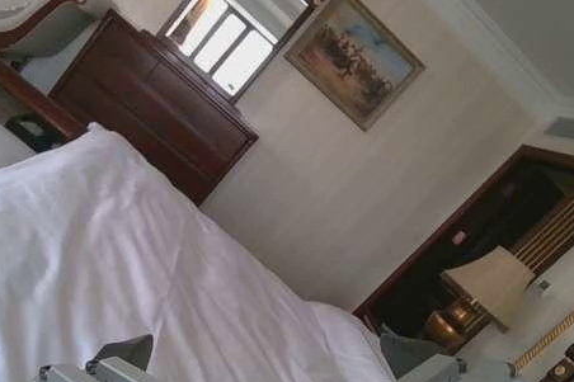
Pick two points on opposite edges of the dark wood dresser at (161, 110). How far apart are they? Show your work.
Real span ≈ 114.1 cm
Opposite edges: (80, 52), (234, 162)
Apparent span = sqrt((234 - 80)^2 + (162 - 52)^2) = 189 px
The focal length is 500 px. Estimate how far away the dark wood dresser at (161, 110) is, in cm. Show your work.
Depth = focal length * real span / apparent span = 500 * 114.1 / 189 = 301.9 cm
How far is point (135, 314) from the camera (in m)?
0.863
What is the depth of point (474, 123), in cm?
365.3
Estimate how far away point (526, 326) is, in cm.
257.0
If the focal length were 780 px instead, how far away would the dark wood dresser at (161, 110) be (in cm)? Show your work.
Depth = focal length * real span / apparent span = 780 * 114.1 / 189 = 470.9 cm
